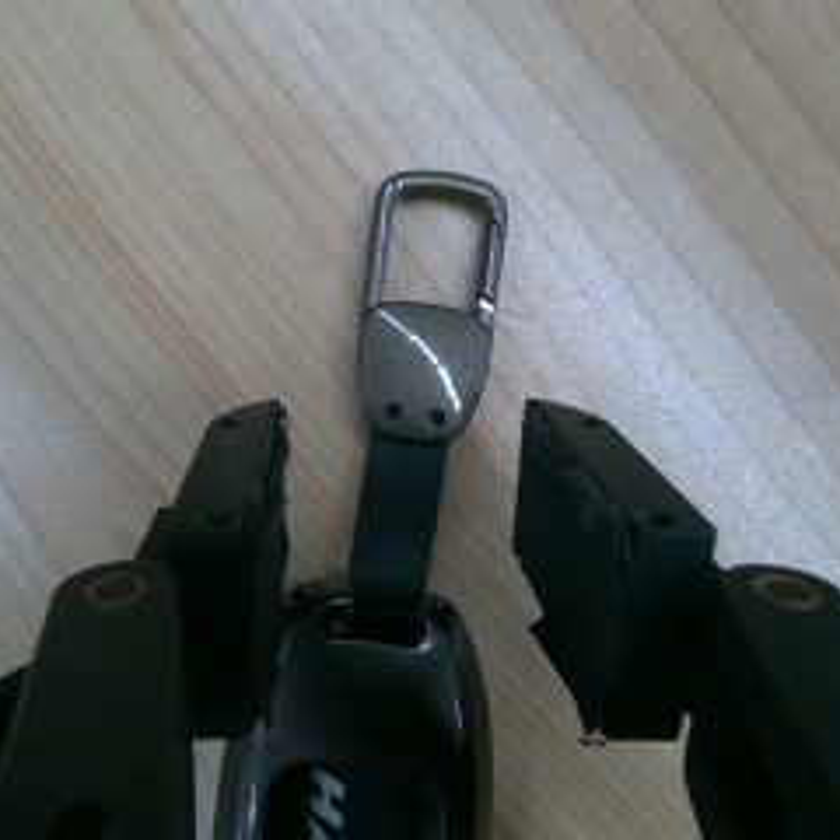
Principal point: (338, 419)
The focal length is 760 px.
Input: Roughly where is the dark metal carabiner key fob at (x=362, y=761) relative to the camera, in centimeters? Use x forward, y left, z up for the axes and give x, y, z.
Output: 10.9, -0.3, -4.9
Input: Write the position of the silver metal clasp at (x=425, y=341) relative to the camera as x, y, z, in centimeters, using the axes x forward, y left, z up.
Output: 11.7, -1.3, 1.2
